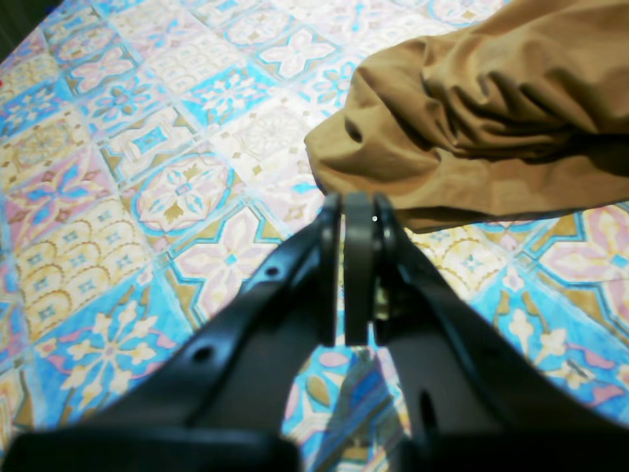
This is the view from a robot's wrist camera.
The spot at pixel (490,29) has a depth from the camera of 11.5 inches.
The distance from the camera to the spot at pixel (479,373) is 2.2 inches.
The real-world distance between the spot at pixel (99,96) and the spot at pixel (479,373) is approximately 20.0 inches.
The 3D distance between the spot at pixel (18,367) and the spot at pixel (403,282) comes to 11.2 inches.
The distance between the lens and the spot at pixel (18,367) is 10.0 inches.
The depth of the spot at pixel (218,357) is 2.5 inches.
The photo places the spot at pixel (403,282) at a depth of 3.2 inches.
